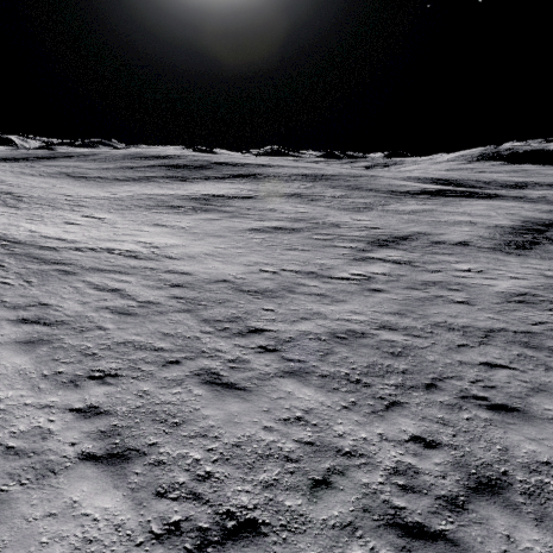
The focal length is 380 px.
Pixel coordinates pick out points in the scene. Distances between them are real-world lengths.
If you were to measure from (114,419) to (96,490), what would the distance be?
1426 millimetres

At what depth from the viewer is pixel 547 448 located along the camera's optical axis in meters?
7.09

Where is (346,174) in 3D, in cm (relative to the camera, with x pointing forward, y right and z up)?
(6861, 1287, 1892)

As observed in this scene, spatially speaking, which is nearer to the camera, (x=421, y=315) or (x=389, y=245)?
(x=421, y=315)

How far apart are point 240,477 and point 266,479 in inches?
15.4

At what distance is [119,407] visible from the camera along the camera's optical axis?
272 inches

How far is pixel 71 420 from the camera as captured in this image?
6.47 meters

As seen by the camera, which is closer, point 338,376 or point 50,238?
point 338,376

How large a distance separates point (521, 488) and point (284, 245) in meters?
16.4

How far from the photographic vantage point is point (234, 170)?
6734cm

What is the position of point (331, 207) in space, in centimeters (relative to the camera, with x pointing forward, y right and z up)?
(3674, 535, 683)

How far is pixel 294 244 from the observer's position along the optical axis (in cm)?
2176

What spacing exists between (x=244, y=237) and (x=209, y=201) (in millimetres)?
16568

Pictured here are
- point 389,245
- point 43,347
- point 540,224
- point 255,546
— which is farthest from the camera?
point 540,224

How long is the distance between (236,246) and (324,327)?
10.2 metres

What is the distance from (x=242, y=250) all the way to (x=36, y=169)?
5168 centimetres

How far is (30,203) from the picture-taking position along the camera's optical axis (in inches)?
1091

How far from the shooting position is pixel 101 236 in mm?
19612

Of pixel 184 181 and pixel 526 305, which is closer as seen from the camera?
pixel 526 305

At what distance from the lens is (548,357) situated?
10.5 metres

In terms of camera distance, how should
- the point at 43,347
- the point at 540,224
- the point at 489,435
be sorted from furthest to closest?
the point at 540,224
the point at 43,347
the point at 489,435

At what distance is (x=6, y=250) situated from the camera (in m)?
14.8

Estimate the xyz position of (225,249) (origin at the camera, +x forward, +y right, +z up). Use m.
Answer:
(19.57, -2.62, 1.46)
